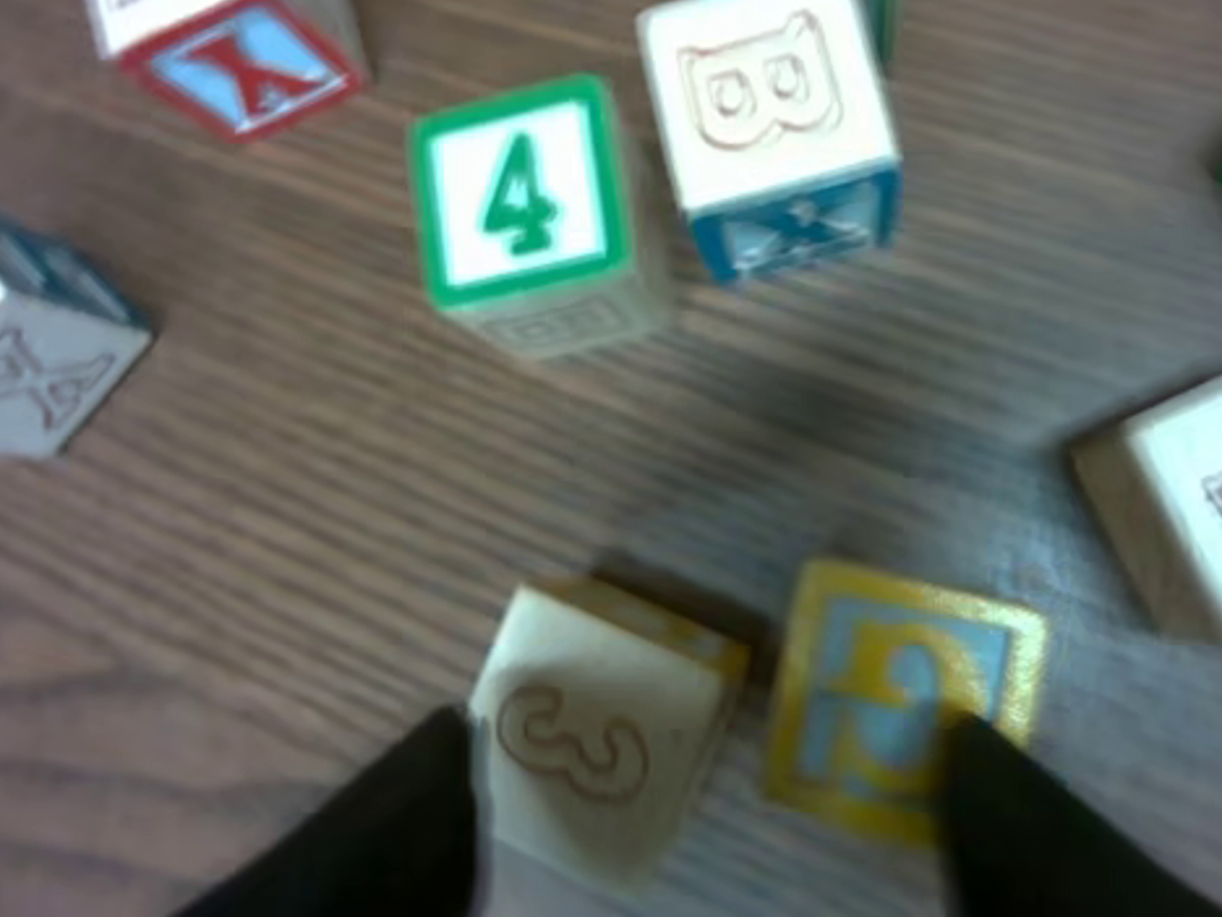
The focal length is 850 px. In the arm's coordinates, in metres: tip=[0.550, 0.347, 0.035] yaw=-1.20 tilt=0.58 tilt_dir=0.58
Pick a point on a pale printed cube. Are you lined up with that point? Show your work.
Pale printed cube: at (24, 338)
Spot straight below the gripper: (740, 731)
Error right in the image ≈ -0.118 m
Error up in the image ≈ 0.055 m
Image right, in the arm's axes = (cos(yaw), sin(yaw)) = (cos(-1.20), sin(-1.20)) = (0.362, -0.932)
Image up, in the arm's axes = (-sin(yaw), cos(yaw)) = (0.932, 0.362)
Move = error right × image right + error up × image up = -0.118 × (0.362, -0.932) + 0.055 × (0.932, 0.362) = (0.009, 0.130) m
Target = tip + move = (0.550, 0.347) + (0.009, 0.130) = (0.559, 0.477) m
Length of the move = √(0.009² + 0.130²) = 0.130 m
Lined up (within 0.02 m)? 0.130 ≥ 0.02, so no
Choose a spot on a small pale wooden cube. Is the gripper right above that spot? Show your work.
Small pale wooden cube: at (612, 680)
Spot straight below the gripper: (740, 731)
Error right in the image ≈ -0.015 m
Error up in the image ≈ 0.007 m
Image right, in the arm's axes = (cos(yaw), sin(yaw)) = (cos(-1.20), sin(-1.20)) = (0.362, -0.932)
Image up, in the arm's axes = (-sin(yaw), cos(yaw)) = (0.932, 0.362)
Move = error right × image right + error up × image up = -0.015 × (0.362, -0.932) + 0.007 × (0.932, 0.362) = (0.001, 0.017) m
Target = tip + move = (0.550, 0.347) + (0.001, 0.017) = (0.551, 0.364) m
Length of the move = √(0.001² + 0.017²) = 0.017 m
Lined up (within 0.02 m)? 0.017 < 0.02, so yes
